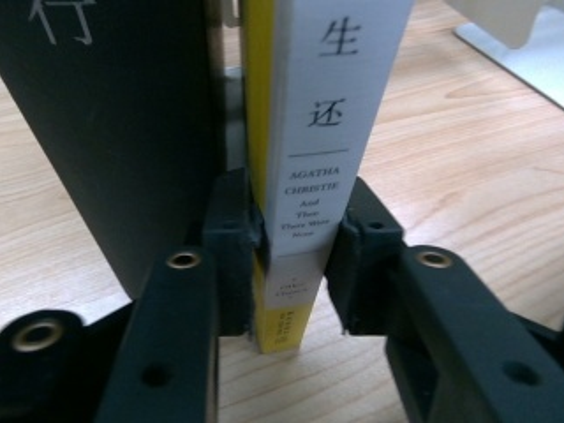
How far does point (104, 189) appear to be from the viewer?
0.276ft

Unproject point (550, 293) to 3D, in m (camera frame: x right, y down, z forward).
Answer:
(0.100, 0.031, 0.148)

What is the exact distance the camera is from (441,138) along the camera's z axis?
0.657 ft

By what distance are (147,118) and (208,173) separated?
18mm

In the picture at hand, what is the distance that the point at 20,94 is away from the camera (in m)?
0.066

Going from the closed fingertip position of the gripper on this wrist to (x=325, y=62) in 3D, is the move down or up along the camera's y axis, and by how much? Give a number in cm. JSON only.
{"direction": "up", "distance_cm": 2.2}

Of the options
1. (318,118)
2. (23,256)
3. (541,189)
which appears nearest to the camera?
(318,118)

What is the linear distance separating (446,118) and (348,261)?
0.522 feet

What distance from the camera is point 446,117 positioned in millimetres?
210

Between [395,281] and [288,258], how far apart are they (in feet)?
0.074

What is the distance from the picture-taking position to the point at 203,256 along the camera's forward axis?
73mm

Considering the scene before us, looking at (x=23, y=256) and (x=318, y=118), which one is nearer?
(x=318, y=118)

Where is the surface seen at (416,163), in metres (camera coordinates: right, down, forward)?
(0.065, -0.023, 0.189)

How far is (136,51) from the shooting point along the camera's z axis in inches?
2.41

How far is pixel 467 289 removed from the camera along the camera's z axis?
6.7 centimetres

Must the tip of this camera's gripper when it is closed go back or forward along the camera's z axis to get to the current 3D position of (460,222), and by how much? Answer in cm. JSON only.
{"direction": "forward", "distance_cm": 5.5}

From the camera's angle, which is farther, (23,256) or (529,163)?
(529,163)

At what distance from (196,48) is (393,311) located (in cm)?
6.4

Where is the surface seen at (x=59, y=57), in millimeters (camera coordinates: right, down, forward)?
(-36, -25, 60)

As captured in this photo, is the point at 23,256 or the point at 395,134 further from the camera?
the point at 395,134

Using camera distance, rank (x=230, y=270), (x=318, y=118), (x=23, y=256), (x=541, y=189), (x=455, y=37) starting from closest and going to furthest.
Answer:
(x=318, y=118), (x=230, y=270), (x=23, y=256), (x=541, y=189), (x=455, y=37)

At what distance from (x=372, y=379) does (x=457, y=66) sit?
0.656 ft

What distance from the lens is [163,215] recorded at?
9.3cm

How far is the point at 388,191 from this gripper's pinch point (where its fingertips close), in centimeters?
8.0

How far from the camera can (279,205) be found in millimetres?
72

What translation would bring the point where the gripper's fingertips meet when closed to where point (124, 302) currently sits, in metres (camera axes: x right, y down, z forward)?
(-0.063, 0.032, 0.029)
